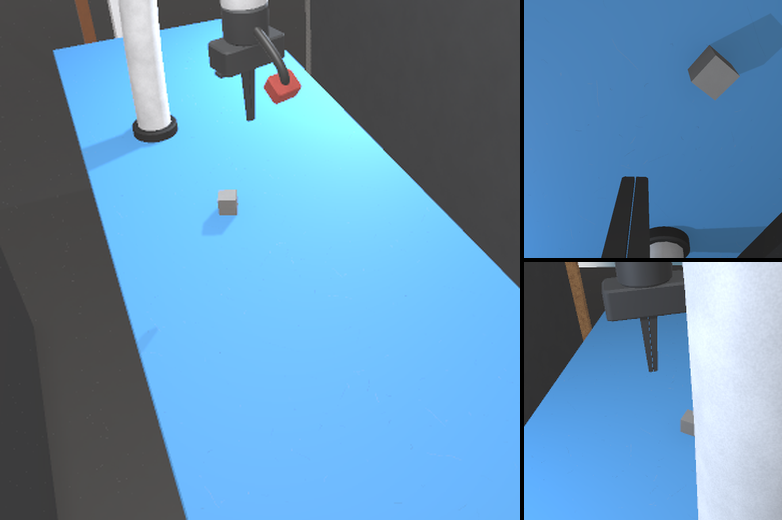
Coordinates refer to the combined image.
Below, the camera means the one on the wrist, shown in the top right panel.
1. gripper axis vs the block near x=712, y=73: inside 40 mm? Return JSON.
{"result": false}
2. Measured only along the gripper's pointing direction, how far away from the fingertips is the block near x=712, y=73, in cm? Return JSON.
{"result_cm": 11.3}
